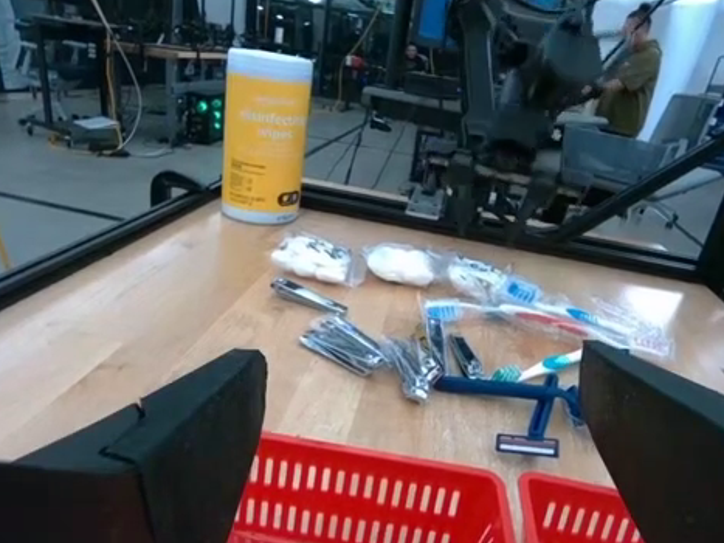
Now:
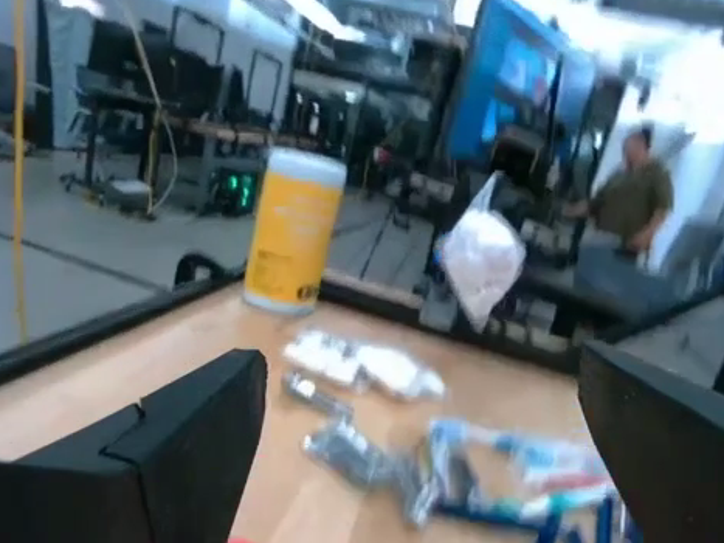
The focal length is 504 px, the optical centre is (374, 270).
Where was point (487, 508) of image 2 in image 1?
[486, 381]
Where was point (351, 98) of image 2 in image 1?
[314, 1]
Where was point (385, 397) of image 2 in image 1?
[378, 290]
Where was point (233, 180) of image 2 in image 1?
[202, 105]
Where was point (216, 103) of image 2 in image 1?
[170, 22]
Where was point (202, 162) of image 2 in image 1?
[166, 89]
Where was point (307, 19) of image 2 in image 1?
out of view
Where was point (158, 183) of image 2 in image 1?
[125, 117]
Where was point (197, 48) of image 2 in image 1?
out of view
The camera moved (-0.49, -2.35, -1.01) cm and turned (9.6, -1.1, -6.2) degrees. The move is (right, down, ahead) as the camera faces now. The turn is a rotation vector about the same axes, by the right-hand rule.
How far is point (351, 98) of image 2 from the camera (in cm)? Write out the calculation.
Same point in image 1: (314, 1)
Lens distortion: small
With the camera's turn undone = (314, 1) rotated by (-9.6, 1.1, 6.2) degrees = (351, 98)
Disparity in x = 351 − 351 = 0 px, too small to triangulate
Depth ≈ 515.9 cm
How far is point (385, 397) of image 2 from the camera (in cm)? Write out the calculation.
Same point in image 1: (378, 290)
Lens distortion: small
With the camera's turn undone = (378, 290) rotated by (-9.6, 1.1, 6.2) degrees = (381, 377)
Disparity in y = 377 − 397 = -20 px
Pixels from centre = 377 − 270 = 107 px
Depth = (focal length × move down − pixels from centre × move ahead) ÷ disparity = (504 × (-2.35) − 107 × (-1.01)) ÷ (-20) = (-1184.4 − (-108.07)) ÷ (-20) = -1076.33 ÷ (-20) = 53.8 cm
